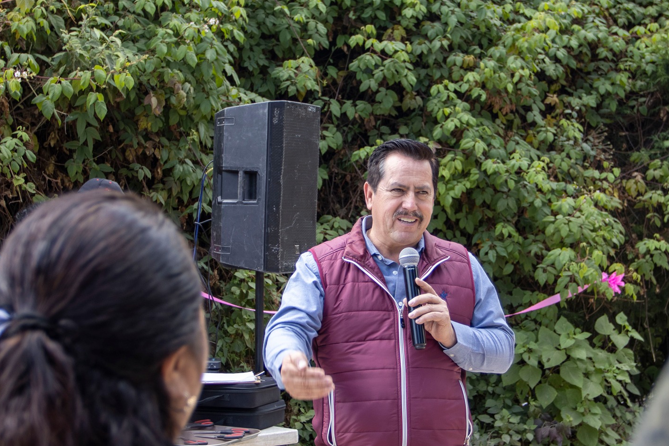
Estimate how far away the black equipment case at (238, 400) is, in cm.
321.5
